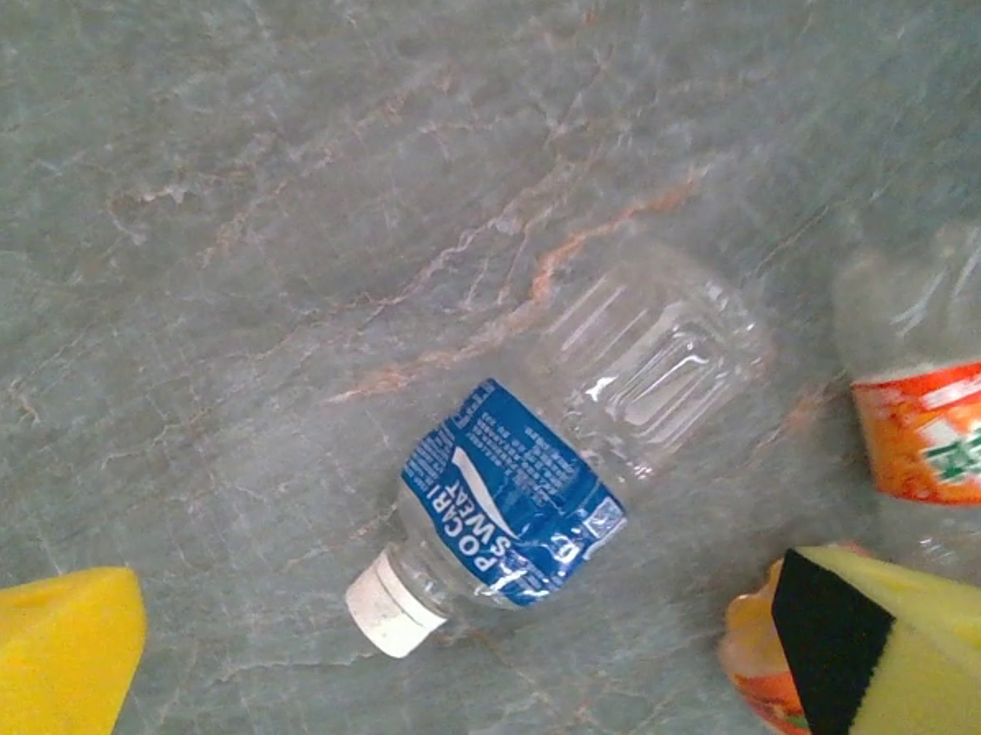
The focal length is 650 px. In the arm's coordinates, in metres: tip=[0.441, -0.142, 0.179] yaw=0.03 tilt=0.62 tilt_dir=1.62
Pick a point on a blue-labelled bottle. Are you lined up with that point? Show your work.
Blue-labelled bottle: at (538, 489)
Where the gripper would land if it went straight down: (467, 516)
Gap right in the image: about 0.021 m
Gap up in the image: about 0.007 m
Image right, in the arm's axes = (cos(yaw), sin(yaw)) = (cos(0.03), sin(0.03)) = (1.000, 0.030)
Image up, in the arm's axes = (-sin(yaw), cos(yaw)) = (-0.030, 1.000)
Move = gap right * image right + gap up * image up = 0.021 * (1.000, 0.030) + 0.007 * (-0.030, 1.000) = (0.021, 0.008) m
New position = tip + move = (0.441, -0.142) + (0.021, 0.008) = (0.462, -0.134) m
Length of the move = sqrt(0.021^2 + 0.008^2) = 0.022 m
Lined up (within 0.02 m)? 0.022 >= 0.02, so no
